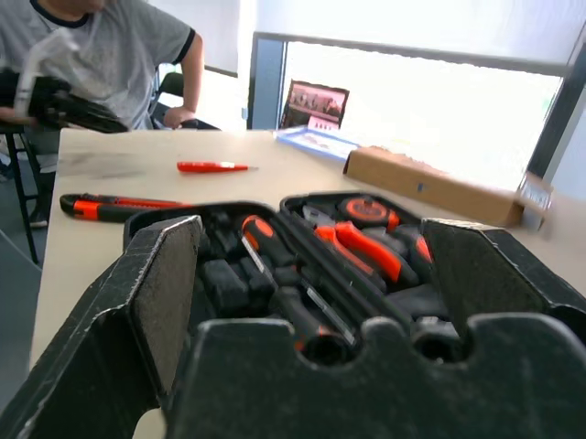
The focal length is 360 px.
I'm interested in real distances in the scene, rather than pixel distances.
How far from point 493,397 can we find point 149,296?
0.05 m

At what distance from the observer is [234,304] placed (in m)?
0.25

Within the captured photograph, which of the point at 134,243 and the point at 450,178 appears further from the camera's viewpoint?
the point at 450,178

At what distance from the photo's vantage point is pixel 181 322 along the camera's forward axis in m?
0.08

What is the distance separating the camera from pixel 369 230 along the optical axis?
0.37 metres

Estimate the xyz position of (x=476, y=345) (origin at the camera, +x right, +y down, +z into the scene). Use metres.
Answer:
(0.027, 0.018, 0.050)

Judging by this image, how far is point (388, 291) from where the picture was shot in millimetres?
297

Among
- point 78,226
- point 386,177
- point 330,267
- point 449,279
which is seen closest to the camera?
point 449,279

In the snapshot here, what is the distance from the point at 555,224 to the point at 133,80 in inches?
38.63

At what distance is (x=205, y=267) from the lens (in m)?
0.28

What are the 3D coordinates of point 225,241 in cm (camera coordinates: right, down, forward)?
(-5.4, 2.1, 31.6)

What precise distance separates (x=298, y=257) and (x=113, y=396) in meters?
0.24

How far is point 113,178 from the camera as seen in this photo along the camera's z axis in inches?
18.49

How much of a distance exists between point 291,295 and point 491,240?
0.19m

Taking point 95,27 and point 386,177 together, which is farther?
point 95,27

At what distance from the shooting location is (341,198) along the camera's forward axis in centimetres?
43.3

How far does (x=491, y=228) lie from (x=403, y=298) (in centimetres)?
19.7

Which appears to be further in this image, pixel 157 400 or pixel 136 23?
pixel 136 23

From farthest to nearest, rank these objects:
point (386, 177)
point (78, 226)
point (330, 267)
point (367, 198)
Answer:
point (386, 177) → point (367, 198) → point (78, 226) → point (330, 267)

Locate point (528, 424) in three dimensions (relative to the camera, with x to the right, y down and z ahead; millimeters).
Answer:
(28, 24, 41)

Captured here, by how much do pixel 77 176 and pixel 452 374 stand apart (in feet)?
1.66

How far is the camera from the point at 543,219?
0.46 metres

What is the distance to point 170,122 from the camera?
1.04 metres
